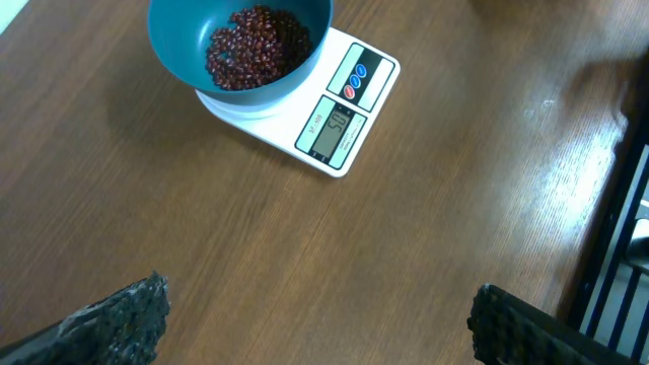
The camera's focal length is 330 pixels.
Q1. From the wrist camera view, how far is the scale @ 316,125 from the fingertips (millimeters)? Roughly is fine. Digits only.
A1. 276

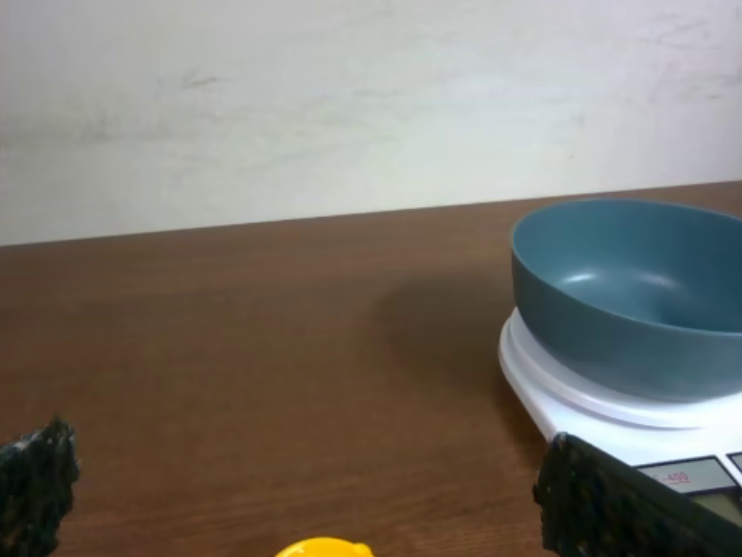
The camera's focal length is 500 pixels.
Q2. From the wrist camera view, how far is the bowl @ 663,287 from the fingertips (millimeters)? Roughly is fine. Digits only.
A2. 369

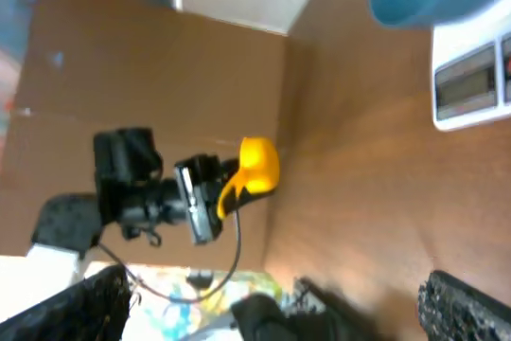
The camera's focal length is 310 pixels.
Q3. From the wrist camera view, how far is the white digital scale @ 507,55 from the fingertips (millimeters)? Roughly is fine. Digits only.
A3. 275

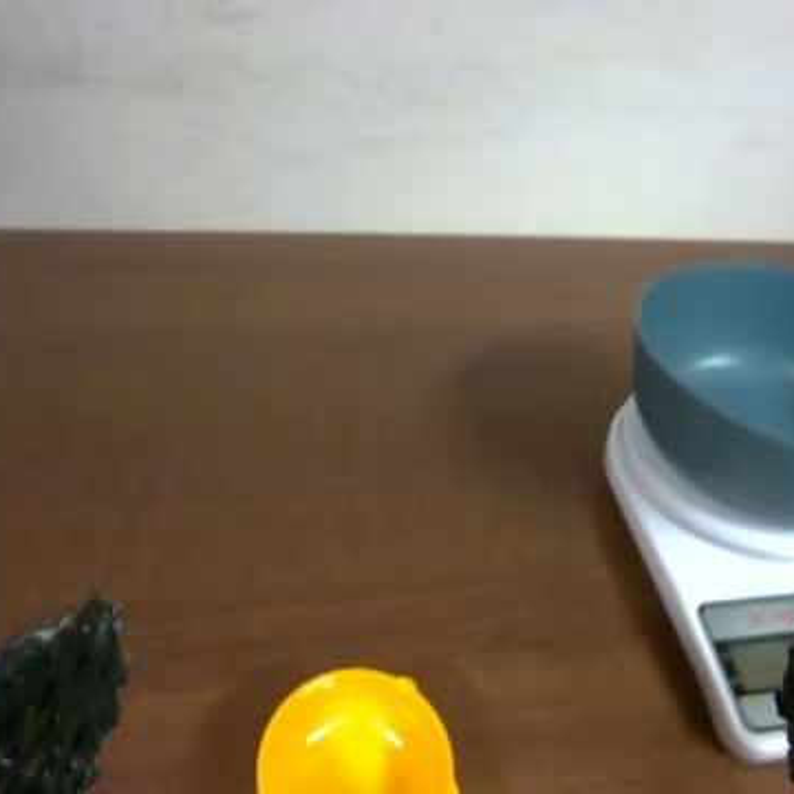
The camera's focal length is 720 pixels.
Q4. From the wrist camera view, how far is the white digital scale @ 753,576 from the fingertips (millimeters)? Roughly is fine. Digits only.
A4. 272

